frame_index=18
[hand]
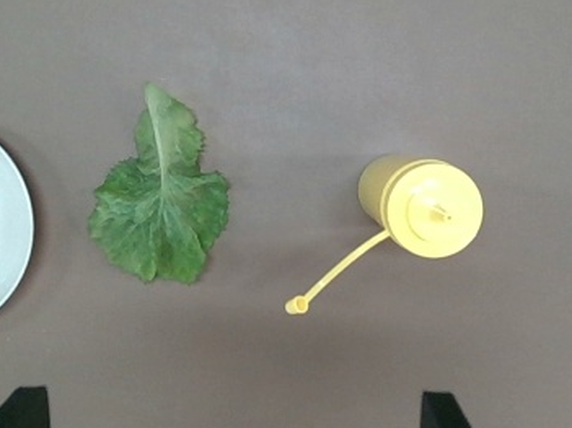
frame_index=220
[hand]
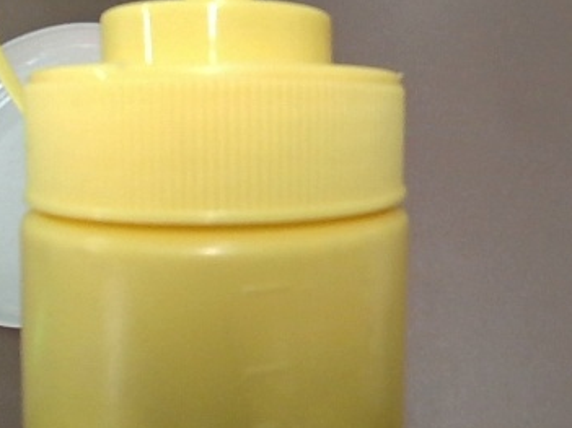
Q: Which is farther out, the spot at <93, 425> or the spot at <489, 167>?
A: The spot at <489, 167>.
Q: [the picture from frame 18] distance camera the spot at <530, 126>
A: Approx. 558 millimeters.
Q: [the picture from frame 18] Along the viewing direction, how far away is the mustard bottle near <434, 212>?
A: Approx. 394 millimeters.
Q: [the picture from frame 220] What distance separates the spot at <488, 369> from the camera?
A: Approx. 335 millimeters.
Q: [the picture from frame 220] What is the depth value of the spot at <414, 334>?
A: Approx. 345 millimeters.
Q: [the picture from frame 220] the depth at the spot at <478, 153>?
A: Approx. 374 millimeters.
